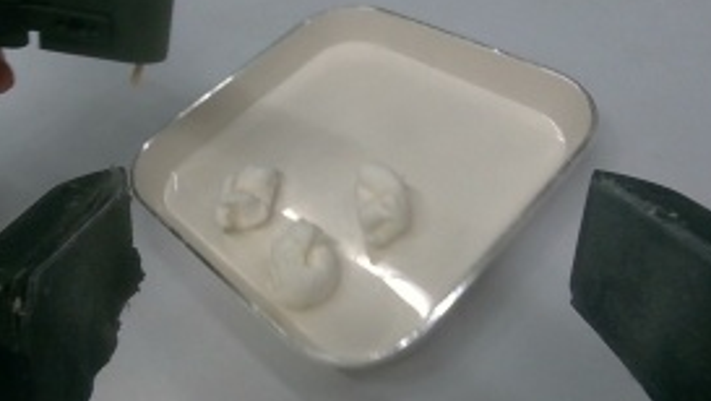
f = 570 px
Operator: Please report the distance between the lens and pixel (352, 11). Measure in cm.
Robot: 28.5
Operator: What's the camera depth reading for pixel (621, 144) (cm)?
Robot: 22.9
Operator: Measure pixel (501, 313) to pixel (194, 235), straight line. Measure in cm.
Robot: 12.2
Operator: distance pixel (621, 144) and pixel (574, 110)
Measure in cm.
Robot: 2.2
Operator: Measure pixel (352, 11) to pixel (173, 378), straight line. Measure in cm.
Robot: 19.2
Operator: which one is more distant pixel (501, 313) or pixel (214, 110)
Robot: pixel (214, 110)
